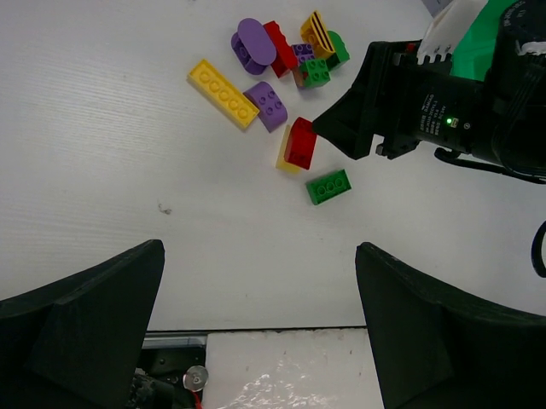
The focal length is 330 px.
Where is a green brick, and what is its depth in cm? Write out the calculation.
Pixel: (328, 187)
Opposite edges: (324, 175), (332, 197)
Size in the image = sqrt((332 - 324)^2 + (197 - 175)^2) = 23 px
Physical size: about 3.2 cm
Distance from the camera = focal length * physical size / size in the image = 330 * 3.2 / 23 = 45.9 cm
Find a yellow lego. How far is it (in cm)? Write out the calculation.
Pixel: (206, 77)
Opposite edges: (194, 67), (251, 120)
Size in the image = sqrt((251 - 194)^2 + (120 - 67)^2) = 78 px
Physical size: about 9.3 cm
Distance from the camera = focal length * physical size / size in the image = 330 * 9.3 / 78 = 39.3 cm
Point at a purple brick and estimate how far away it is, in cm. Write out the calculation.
Pixel: (274, 115)
Opposite edges: (254, 85), (280, 124)
Size in the image = sqrt((280 - 254)^2 + (124 - 85)^2) = 47 px
Physical size: about 5.9 cm
Distance from the camera = focal length * physical size / size in the image = 330 * 5.9 / 47 = 41.4 cm
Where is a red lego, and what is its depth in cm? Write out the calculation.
Pixel: (285, 61)
Opposite edges: (265, 24), (289, 72)
Size in the image = sqrt((289 - 265)^2 + (72 - 24)^2) = 54 px
Physical size: about 6.6 cm
Distance from the camera = focal length * physical size / size in the image = 330 * 6.6 / 54 = 40.3 cm
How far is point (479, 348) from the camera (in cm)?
6.1
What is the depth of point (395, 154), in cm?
30.0
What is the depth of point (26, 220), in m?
0.338
